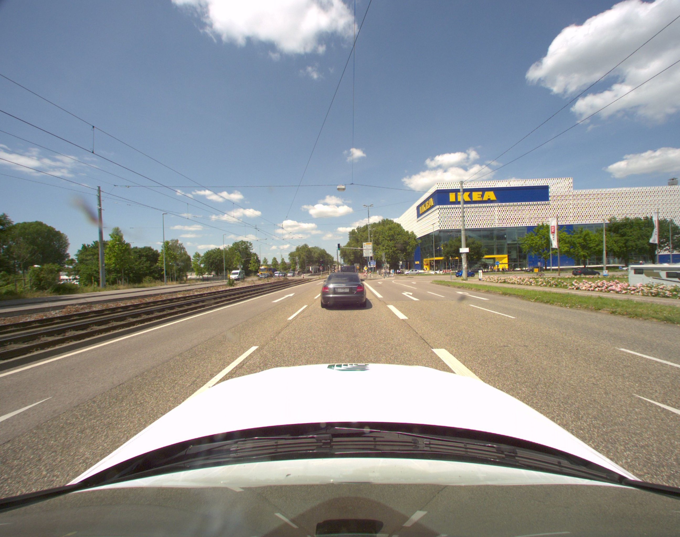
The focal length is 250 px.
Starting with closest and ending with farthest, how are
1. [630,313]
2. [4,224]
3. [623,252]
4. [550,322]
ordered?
[550,322] < [630,313] < [4,224] < [623,252]

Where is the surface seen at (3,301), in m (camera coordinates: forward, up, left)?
(19.78, -2.63, 26.52)

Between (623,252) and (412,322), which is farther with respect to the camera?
(623,252)

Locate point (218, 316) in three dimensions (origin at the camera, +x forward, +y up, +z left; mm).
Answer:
(8757, -1683, 4344)

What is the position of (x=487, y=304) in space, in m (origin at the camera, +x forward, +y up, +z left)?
(10.55, -1.53, -5.91)

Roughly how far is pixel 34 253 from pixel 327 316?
100 feet

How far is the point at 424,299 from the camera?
12563 mm

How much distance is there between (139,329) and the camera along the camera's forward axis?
22.2 ft

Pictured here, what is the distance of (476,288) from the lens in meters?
17.5

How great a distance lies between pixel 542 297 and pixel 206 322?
13644mm

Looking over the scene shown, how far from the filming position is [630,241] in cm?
7176

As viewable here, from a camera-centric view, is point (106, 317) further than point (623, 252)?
No

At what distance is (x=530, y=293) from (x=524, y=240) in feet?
270

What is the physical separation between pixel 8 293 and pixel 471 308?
3420cm

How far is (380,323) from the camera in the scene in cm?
708

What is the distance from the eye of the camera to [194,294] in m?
20.2

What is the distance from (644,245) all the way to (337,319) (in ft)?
344

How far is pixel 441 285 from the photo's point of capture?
23.2 metres

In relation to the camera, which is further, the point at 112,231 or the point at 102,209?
the point at 112,231

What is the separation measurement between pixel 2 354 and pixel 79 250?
106750 millimetres

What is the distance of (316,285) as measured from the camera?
80.5ft

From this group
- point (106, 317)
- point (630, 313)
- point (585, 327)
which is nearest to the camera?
point (585, 327)

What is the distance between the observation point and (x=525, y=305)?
1027 centimetres
